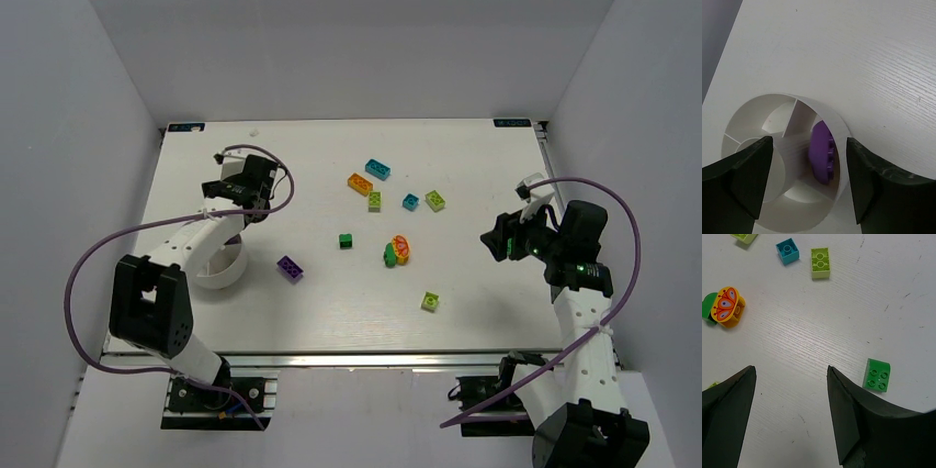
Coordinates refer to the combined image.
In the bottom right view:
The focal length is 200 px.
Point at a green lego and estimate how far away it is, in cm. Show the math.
Position in the image: (877, 374)
Edge pixels: (874, 390), (880, 361)
Span in pixels = √((880 - 874)² + (390 - 361)²) = 30 px
Actual span ≈ 4.5 cm
Depth = focal length × actual span / span in pixels = 200 × 4.5 / 30 = 30.0 cm
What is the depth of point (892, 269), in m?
0.353
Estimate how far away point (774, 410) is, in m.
0.314
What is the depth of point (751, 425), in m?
0.311
